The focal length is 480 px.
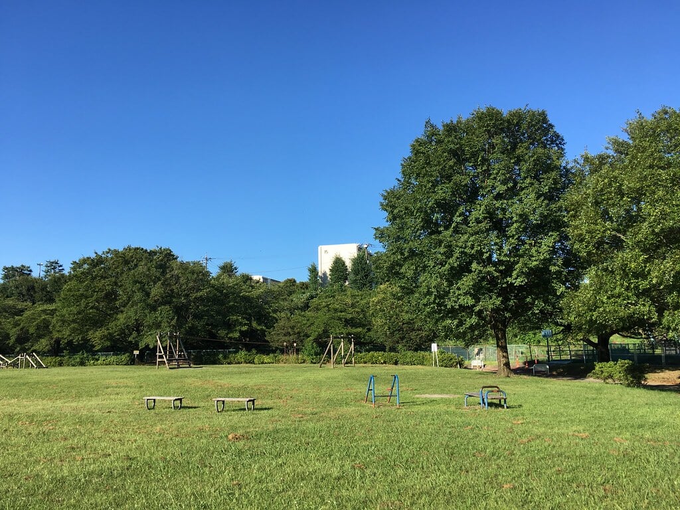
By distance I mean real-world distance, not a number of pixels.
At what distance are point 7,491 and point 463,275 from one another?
2084 cm

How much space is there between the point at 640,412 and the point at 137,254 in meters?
52.4

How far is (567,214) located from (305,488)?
791 inches

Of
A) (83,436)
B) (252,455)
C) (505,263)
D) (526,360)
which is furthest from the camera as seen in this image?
(526,360)

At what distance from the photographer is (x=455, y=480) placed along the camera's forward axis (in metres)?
5.68

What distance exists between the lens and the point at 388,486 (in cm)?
548

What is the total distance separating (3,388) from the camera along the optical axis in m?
20.5

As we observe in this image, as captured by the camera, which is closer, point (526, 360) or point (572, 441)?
point (572, 441)

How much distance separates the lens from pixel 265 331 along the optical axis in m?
55.3

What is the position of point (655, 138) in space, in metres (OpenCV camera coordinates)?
(11.40, -4.21, 17.27)

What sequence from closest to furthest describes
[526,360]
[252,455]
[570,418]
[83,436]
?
[252,455] < [83,436] < [570,418] < [526,360]

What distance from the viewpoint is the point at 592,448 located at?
733 centimetres

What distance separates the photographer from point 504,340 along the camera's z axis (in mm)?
26750

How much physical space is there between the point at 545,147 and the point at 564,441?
67.6 ft

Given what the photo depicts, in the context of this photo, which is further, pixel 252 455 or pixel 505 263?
pixel 505 263

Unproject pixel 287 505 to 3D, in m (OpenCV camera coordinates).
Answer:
(-0.54, 2.57, 4.92)

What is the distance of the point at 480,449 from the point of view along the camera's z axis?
730 centimetres

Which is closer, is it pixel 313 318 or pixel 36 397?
pixel 36 397

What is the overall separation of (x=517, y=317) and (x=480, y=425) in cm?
1911

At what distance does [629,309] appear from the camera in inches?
608

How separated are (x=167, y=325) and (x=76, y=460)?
42639mm

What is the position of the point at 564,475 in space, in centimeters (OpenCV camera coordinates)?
(275, 270, 586)

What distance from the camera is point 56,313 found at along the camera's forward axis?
5294cm
